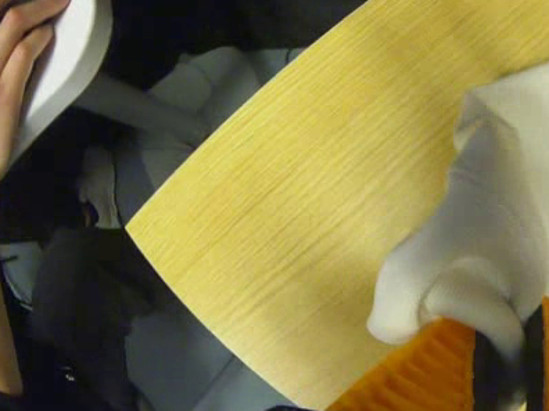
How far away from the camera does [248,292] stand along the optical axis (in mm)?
241

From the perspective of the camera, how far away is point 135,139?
3.139 feet

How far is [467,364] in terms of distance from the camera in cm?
10.0

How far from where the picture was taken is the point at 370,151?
0.212m

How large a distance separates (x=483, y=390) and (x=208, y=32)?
970mm

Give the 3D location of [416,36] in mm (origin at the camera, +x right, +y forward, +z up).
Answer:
(68, 202, 98)

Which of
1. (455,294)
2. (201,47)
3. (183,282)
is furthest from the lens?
(201,47)

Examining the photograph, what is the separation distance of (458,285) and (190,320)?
88.8 centimetres

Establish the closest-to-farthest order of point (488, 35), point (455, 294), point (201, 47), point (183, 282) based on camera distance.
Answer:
point (455, 294)
point (488, 35)
point (183, 282)
point (201, 47)

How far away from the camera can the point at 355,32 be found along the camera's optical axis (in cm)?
21.5

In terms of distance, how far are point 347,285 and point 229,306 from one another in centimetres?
7.1

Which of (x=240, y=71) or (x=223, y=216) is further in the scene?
(x=240, y=71)

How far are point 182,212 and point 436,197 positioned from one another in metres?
0.142

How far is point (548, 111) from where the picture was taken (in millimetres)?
171

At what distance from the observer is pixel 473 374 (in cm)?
9.5

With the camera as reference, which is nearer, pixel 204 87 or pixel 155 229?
pixel 155 229

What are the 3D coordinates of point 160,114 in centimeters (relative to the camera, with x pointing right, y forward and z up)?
(-21.9, 78.2, 16.5)

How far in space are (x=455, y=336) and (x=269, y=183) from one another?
0.140 meters

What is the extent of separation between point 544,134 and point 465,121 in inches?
1.54

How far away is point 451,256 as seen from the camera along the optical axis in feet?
0.444

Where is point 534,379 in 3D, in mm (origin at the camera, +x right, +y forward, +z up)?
(57, 91, -53)

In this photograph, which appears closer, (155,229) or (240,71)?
(155,229)

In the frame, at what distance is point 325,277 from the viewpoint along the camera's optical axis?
0.733ft
